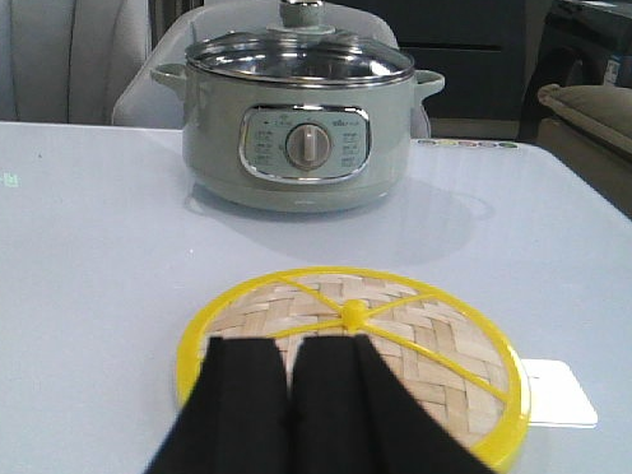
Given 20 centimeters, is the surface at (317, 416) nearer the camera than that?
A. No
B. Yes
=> B
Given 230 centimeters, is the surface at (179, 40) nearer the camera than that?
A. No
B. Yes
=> B
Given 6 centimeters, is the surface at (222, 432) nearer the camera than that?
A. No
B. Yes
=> A
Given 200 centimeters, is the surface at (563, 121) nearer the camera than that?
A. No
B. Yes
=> B
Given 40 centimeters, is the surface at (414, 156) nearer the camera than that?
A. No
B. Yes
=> A
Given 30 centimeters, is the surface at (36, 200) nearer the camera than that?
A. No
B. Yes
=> A
